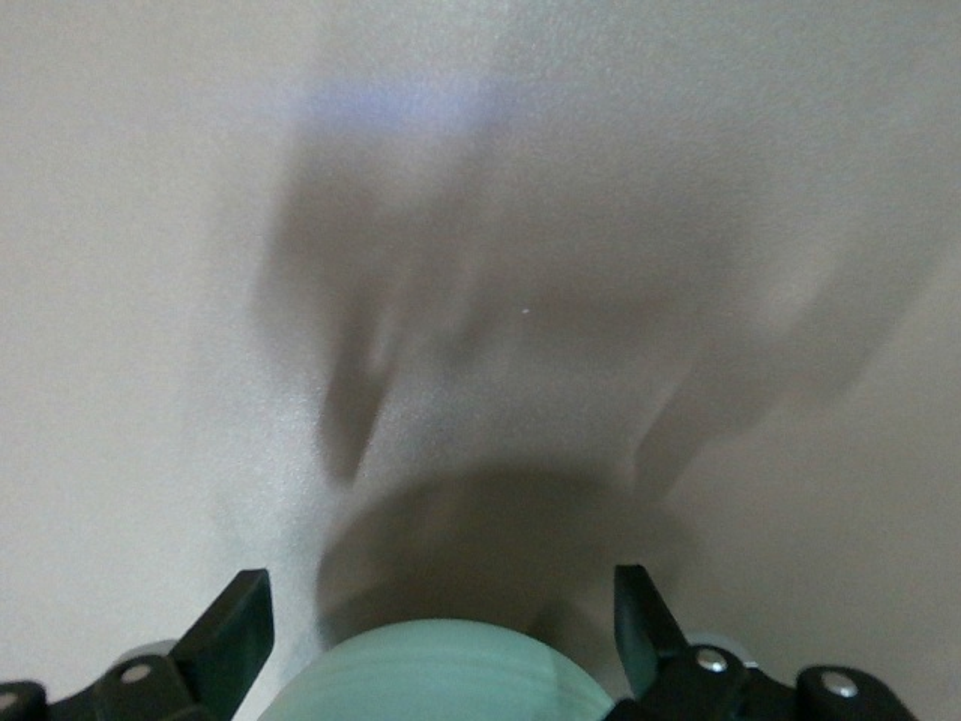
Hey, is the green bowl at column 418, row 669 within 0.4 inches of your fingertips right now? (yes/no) No.
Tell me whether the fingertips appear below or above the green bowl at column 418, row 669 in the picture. Above.
